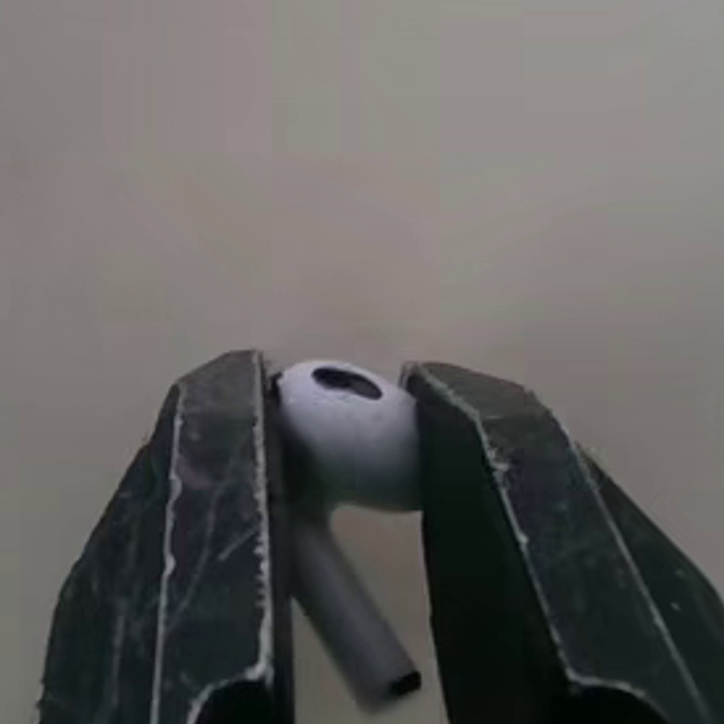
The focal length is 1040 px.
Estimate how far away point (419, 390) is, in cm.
9.5
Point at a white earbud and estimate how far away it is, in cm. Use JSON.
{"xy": [351, 422], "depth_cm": 9.2}
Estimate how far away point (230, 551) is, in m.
0.066
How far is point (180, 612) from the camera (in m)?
0.062
